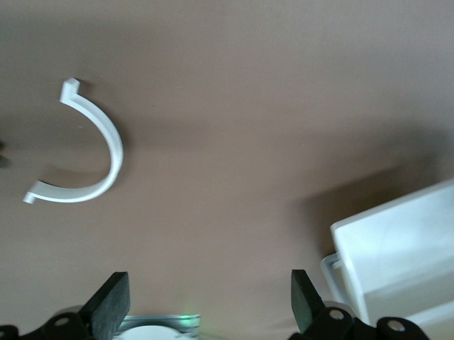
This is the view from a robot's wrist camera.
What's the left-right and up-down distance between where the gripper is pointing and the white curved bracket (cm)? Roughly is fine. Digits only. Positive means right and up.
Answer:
-25, 2
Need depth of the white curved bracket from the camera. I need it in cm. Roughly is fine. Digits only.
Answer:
38
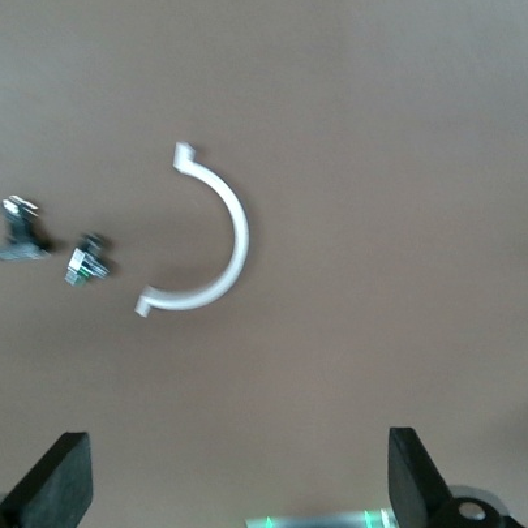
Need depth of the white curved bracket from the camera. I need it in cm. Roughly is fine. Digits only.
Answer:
55
